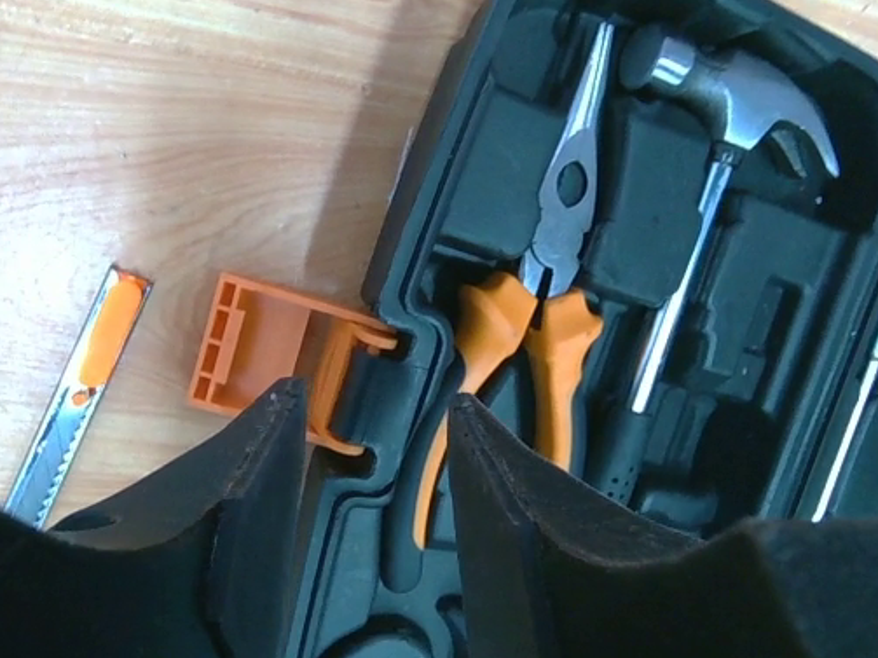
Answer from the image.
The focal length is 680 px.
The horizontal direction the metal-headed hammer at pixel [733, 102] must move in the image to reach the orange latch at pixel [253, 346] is left.
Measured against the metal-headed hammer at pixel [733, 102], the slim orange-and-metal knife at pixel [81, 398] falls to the left in the image.
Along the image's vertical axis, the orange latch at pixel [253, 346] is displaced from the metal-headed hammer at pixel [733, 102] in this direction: down.
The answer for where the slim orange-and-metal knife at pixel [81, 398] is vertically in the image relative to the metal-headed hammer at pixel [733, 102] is down.
